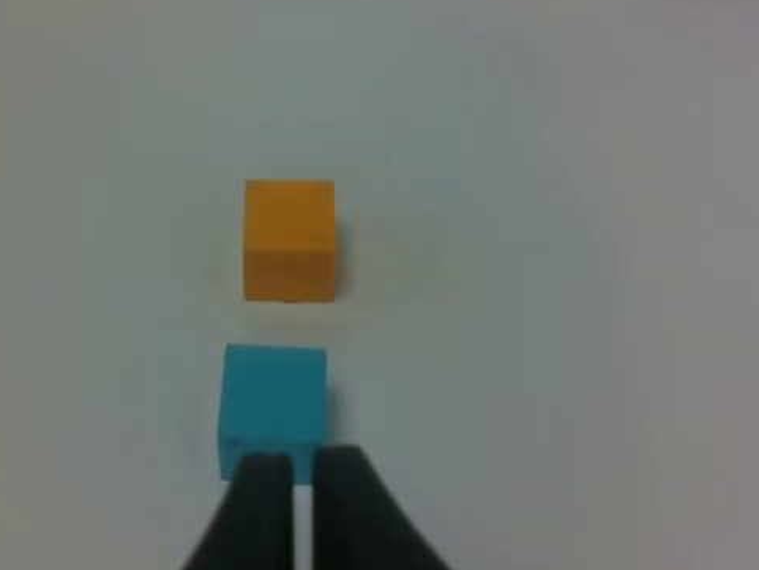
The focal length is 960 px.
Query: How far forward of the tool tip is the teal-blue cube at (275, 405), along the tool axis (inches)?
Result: 8.6 inches
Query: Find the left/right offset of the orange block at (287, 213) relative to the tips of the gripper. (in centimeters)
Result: 1.8 centimeters to the right
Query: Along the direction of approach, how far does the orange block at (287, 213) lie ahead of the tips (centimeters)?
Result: 30.0 centimeters
